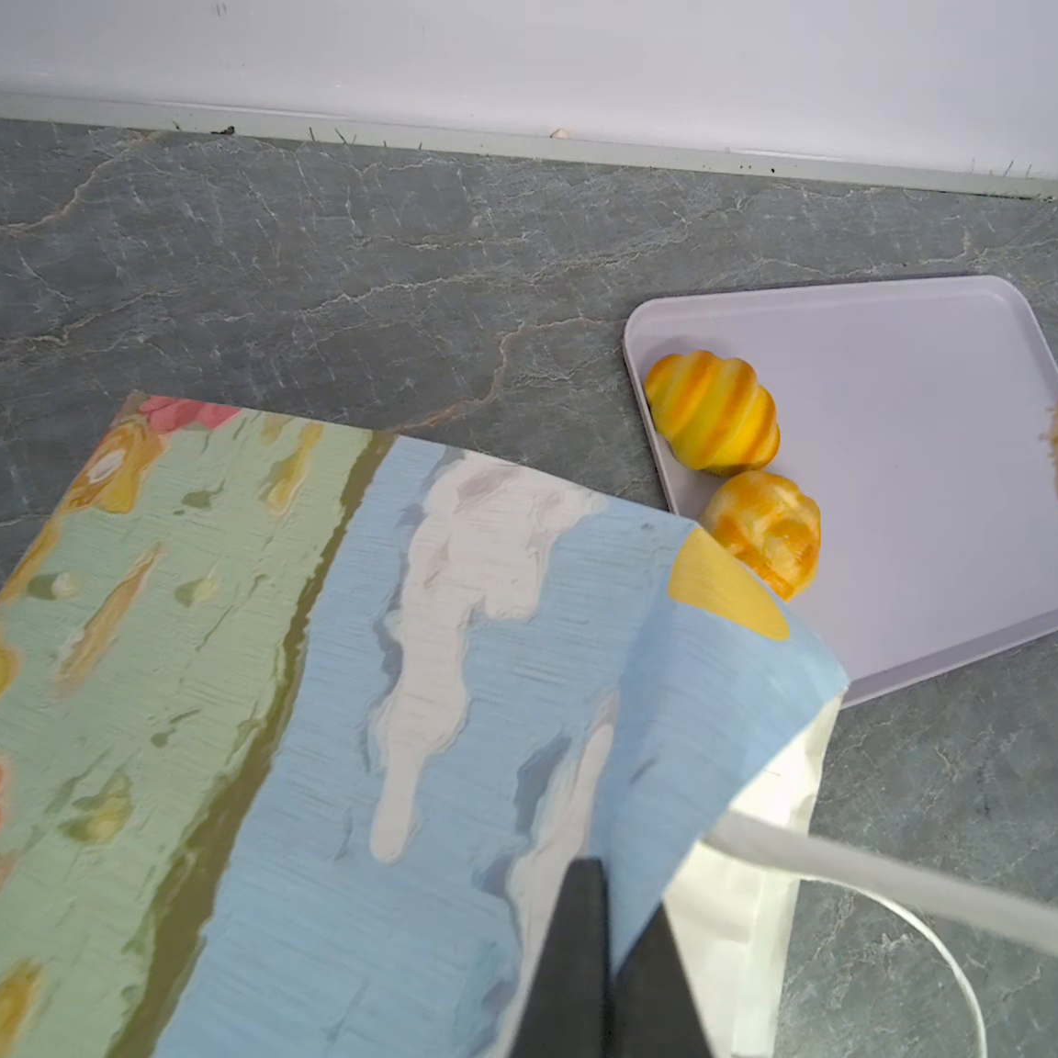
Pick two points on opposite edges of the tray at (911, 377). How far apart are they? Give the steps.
Physical size ≈ 27.5 cm
Opposite edges: (813, 287), (940, 672)
Size in the image = √((940 - 813)² + (672 - 287)²) = 405 px
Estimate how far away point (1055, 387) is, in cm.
51.5
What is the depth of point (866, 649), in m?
0.401
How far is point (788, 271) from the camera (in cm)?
47.6
